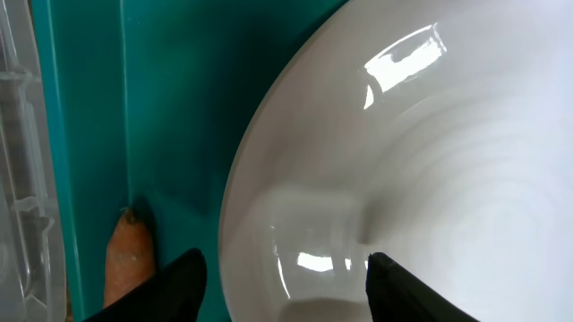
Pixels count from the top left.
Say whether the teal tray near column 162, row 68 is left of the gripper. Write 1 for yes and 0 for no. 1
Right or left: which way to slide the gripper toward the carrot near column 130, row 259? Left
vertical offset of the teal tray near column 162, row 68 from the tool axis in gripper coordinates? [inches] 2.3 in up
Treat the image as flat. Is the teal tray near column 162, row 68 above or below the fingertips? Above
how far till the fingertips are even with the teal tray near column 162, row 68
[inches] About 1.1 in
